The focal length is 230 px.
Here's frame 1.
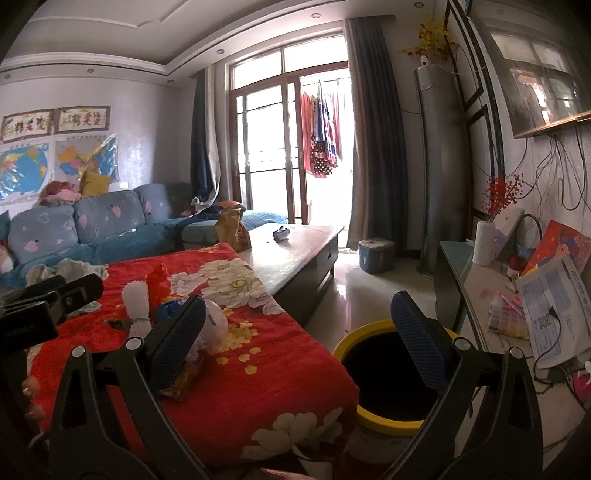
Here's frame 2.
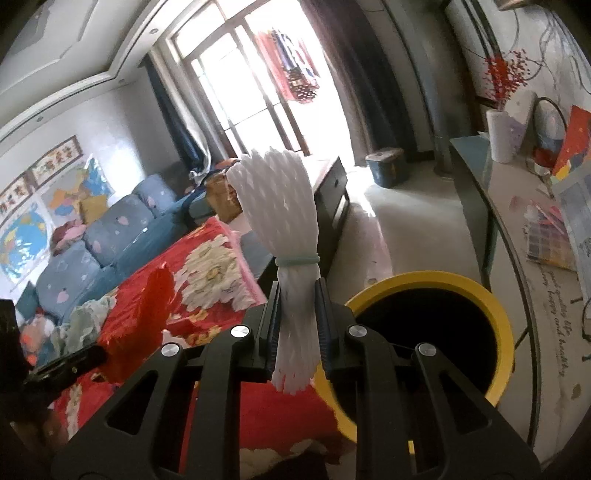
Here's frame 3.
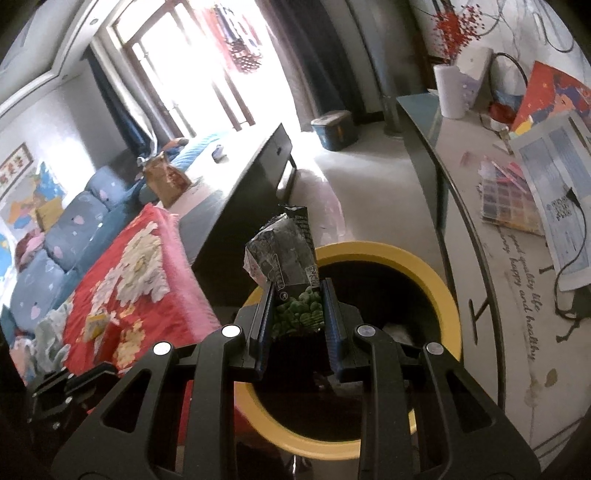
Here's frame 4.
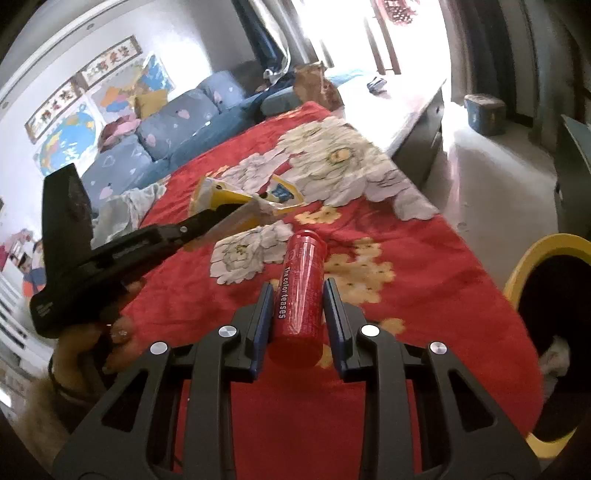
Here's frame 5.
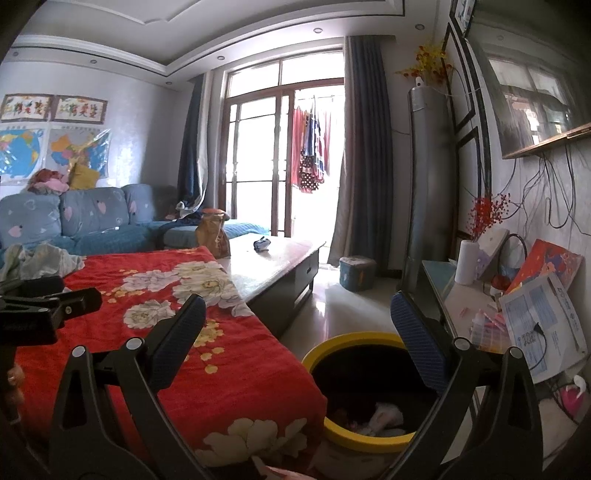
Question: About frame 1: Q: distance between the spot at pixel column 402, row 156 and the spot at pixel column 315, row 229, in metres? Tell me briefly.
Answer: Close to 1.07 m.

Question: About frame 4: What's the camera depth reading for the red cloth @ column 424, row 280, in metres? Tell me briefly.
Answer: Its depth is about 0.15 m.

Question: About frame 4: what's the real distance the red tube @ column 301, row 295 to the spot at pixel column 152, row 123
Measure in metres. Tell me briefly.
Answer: Around 2.77 m.

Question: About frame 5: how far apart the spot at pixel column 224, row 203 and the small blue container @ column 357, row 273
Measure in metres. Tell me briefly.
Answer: Just about 2.04 m.

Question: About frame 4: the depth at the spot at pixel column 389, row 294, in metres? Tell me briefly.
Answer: It's 0.15 m away.

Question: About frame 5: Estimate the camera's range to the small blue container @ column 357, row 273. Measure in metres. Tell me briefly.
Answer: Roughly 1.84 m.

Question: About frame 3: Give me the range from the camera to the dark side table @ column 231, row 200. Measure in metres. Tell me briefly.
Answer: Estimated at 0.81 m.

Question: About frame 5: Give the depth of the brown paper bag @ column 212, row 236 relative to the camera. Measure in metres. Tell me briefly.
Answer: It's about 1.20 m away.

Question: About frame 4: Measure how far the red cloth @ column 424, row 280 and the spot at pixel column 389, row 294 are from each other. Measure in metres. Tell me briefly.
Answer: I'd say 0.03 m.

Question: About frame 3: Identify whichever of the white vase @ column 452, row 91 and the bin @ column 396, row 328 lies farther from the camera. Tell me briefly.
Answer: The white vase is the farther one.

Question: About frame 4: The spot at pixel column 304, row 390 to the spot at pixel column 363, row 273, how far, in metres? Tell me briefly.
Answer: Around 0.10 m.

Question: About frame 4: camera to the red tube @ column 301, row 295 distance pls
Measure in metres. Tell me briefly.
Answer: Looks like 0.11 m.

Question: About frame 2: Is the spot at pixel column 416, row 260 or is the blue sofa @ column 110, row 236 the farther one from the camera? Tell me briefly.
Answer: I think the blue sofa @ column 110, row 236.

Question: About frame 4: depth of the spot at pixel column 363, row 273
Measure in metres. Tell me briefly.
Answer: Its depth is about 0.17 m.

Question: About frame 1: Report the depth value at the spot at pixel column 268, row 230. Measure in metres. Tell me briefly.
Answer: About 1.82 m.

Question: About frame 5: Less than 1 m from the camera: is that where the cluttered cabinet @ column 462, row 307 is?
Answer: Yes

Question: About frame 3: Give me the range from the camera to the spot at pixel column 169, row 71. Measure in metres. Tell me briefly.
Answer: 1.83 m or so.

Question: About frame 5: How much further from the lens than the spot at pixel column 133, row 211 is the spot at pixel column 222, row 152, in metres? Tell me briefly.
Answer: It's 0.50 m farther away.

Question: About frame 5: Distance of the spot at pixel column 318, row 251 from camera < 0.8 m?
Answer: No

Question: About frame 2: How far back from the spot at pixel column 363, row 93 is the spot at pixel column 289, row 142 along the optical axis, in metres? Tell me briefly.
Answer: Roughly 0.91 m farther from the camera.

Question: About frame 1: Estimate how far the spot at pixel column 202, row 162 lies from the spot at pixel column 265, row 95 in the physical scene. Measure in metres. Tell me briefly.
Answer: Somewhere around 1.22 m.

